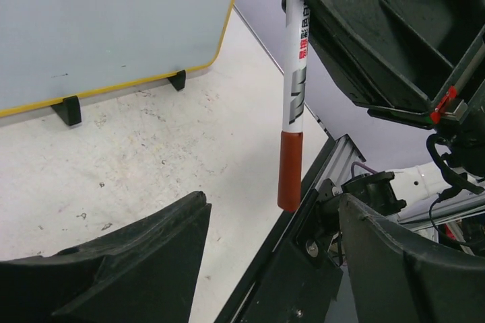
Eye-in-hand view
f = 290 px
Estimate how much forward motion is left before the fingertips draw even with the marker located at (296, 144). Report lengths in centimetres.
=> 1.3 centimetres.
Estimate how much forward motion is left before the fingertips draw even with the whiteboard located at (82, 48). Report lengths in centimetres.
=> 17.6 centimetres.
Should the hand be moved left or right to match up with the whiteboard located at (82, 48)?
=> Left.
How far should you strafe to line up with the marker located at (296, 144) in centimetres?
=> Right by 1.2 centimetres.
